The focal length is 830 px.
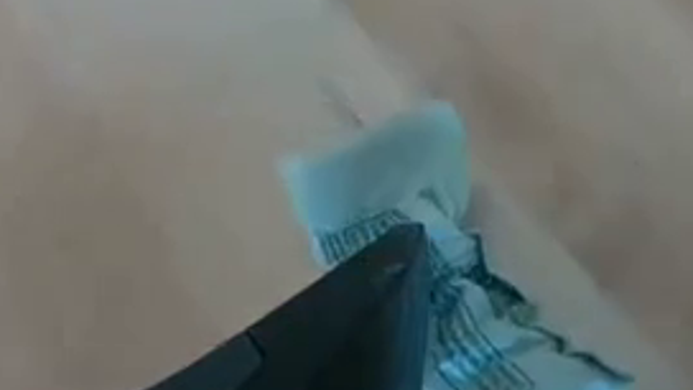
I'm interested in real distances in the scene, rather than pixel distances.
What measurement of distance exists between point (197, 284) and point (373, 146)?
0.106ft

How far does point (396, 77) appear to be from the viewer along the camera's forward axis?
0.141 m

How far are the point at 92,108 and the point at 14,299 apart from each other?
0.033m

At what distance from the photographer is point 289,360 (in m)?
0.073

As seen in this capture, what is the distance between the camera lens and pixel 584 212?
124 mm

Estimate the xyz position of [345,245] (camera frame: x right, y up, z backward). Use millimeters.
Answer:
(0, -7, -121)

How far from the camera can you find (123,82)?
148 millimetres

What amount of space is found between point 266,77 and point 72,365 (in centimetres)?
5.2

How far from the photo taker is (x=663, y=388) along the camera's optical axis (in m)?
0.109

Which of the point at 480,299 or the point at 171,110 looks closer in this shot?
the point at 480,299

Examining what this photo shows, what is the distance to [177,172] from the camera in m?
0.138

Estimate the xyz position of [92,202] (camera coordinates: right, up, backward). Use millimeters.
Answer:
(-38, -1, -138)

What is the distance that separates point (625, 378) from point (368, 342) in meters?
0.048

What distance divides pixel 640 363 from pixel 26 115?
0.346ft

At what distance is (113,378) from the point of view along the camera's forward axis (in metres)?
0.124

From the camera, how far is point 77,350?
12.7 cm

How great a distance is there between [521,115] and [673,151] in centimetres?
2.6

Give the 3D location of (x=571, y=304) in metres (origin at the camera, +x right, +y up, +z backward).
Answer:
(0.032, -0.016, -0.117)

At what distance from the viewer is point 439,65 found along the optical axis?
0.460 ft
